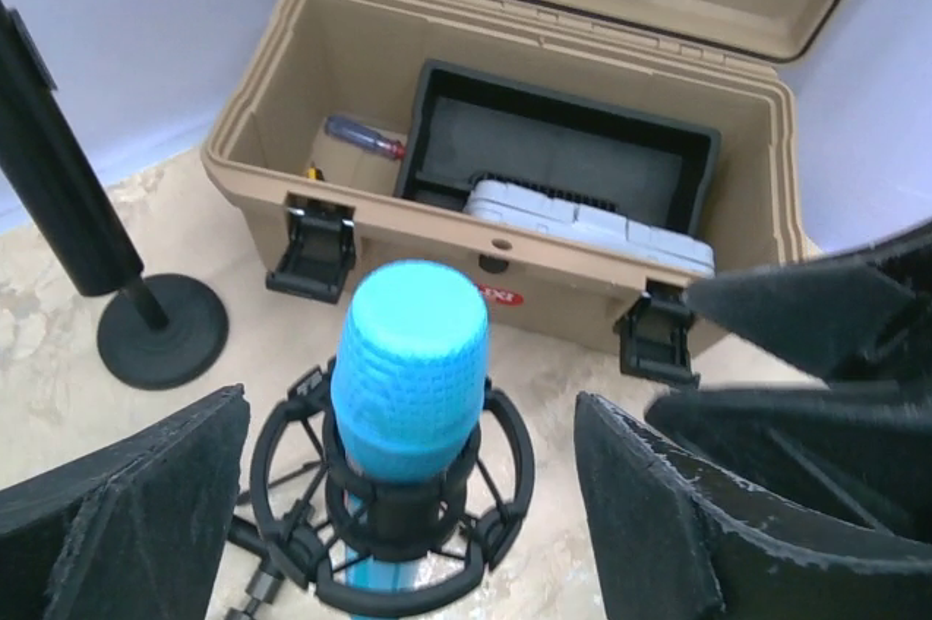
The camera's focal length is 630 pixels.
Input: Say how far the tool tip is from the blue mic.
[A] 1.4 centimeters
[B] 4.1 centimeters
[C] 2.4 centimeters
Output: A
